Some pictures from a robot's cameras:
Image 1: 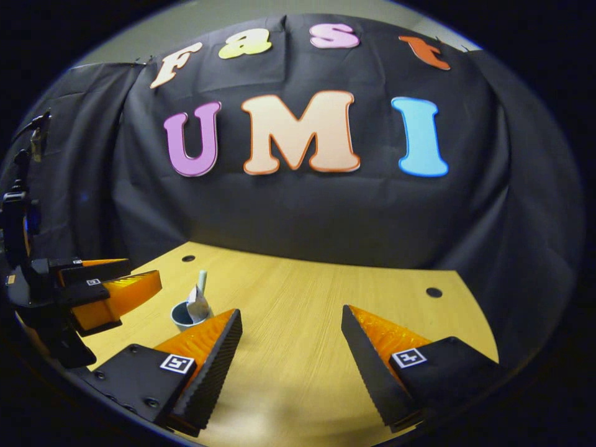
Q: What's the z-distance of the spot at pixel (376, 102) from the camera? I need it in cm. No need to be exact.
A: approx. 42 centimeters
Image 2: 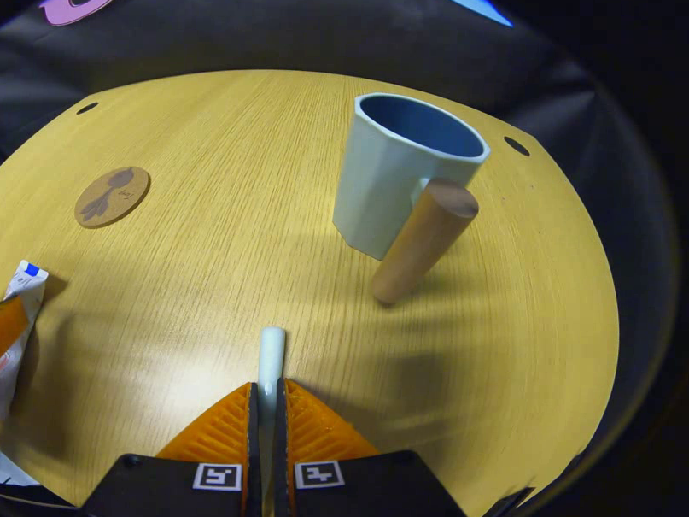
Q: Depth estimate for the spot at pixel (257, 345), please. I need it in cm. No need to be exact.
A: approx. 14 centimeters
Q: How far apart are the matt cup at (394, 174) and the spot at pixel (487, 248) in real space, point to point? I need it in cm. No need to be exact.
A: approx. 14 centimeters
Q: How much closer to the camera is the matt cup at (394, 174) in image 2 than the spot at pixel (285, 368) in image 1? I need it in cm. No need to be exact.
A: 13 centimeters
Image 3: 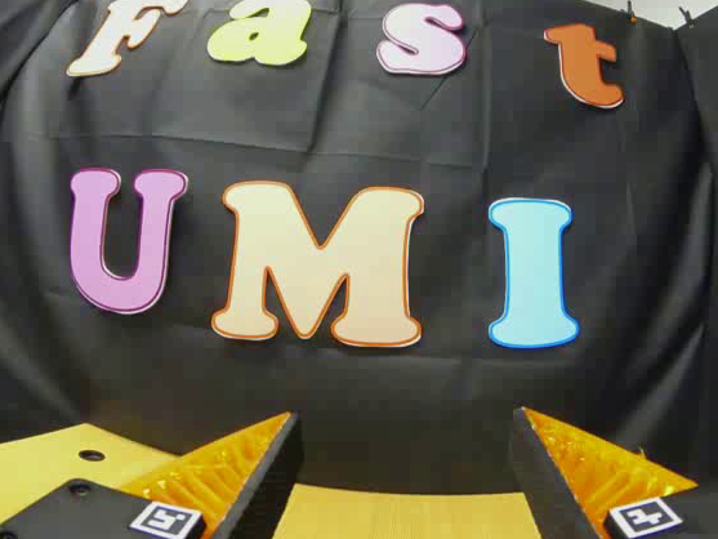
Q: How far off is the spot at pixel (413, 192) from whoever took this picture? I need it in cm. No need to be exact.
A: approx. 73 centimeters
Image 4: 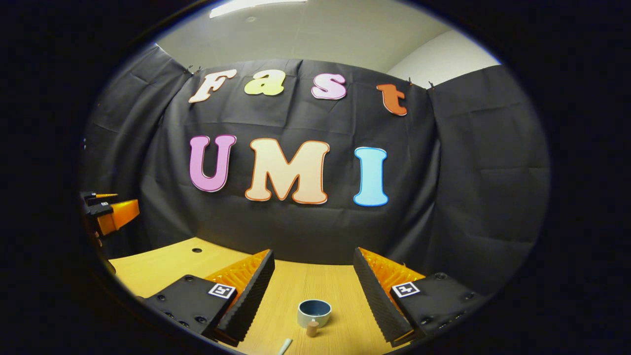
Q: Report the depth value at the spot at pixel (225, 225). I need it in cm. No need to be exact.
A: approx. 63 centimeters
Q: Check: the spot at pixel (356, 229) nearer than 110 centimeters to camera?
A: yes
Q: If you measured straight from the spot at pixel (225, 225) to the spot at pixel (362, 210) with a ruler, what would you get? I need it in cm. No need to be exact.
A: approx. 64 centimeters
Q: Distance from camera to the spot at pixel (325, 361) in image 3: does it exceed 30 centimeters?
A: yes
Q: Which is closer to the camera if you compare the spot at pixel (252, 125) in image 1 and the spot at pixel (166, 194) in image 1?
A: the spot at pixel (252, 125) in image 1
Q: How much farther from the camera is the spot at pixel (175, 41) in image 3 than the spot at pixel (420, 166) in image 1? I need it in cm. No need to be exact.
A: 27 centimeters
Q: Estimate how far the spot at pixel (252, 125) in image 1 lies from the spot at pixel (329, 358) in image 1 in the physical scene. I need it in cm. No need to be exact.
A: approx. 70 centimeters
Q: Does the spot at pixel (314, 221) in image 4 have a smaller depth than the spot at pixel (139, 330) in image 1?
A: no
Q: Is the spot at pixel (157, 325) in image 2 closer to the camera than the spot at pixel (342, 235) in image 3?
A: yes
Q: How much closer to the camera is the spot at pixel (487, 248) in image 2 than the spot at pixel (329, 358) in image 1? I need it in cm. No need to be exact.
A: 6 centimeters
